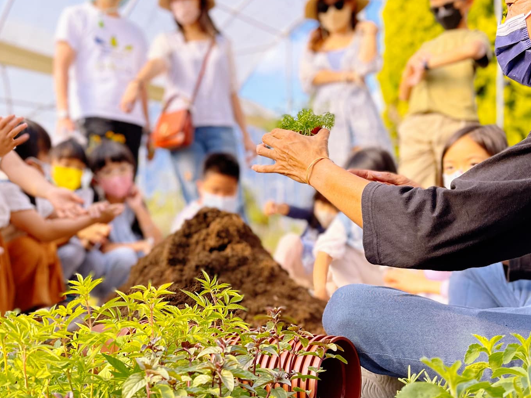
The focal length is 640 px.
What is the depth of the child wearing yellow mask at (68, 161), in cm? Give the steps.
Edge pixels: (71, 137), (71, 190)
Physical size ≈ 38.4 cm
Size in pixels = 190 − 137 = 53 px
Distance from the camera = focal length × physical size ÷ size in pixels = 640 × 38.4 ÷ 53 = 463.7 cm
